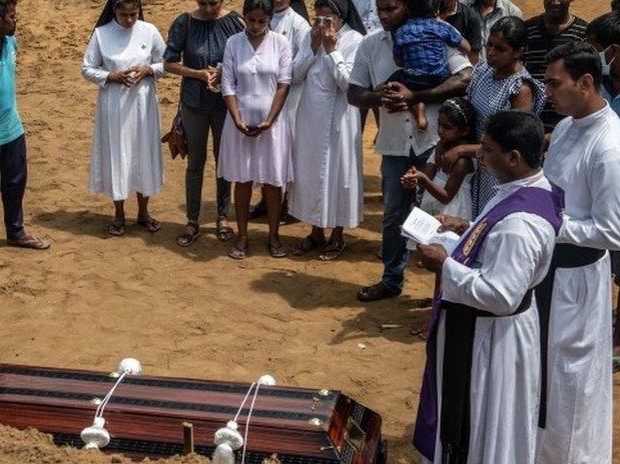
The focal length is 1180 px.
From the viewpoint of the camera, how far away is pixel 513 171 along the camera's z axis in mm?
4650

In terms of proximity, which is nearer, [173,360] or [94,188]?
[173,360]

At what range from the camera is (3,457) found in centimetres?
412

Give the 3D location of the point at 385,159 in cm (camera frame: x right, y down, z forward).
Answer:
(49, -48, 777)

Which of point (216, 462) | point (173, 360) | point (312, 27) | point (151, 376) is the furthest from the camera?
point (312, 27)

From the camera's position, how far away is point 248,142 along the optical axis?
8.42 m

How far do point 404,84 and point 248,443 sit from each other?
3415 mm

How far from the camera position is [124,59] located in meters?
8.64

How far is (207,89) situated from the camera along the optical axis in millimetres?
8546

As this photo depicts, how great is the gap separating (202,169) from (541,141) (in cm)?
456

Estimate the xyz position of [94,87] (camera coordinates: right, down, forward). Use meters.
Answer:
(-2.27, -1.52, 12.38)

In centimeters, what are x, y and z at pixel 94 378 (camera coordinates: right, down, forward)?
(-93, 63, 507)

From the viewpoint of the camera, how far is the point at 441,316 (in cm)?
487

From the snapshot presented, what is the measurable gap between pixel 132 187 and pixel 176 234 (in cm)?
49

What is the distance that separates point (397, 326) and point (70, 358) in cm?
204

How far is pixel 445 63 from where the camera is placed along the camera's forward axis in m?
7.30

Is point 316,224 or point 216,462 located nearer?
point 216,462

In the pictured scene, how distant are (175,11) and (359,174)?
6.46 m

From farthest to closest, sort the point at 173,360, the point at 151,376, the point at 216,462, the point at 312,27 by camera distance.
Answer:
the point at 312,27
the point at 173,360
the point at 151,376
the point at 216,462

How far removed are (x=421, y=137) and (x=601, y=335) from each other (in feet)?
8.07

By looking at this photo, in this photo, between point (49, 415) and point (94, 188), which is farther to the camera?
point (94, 188)

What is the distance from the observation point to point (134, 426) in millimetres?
4660

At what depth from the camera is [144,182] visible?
892 cm
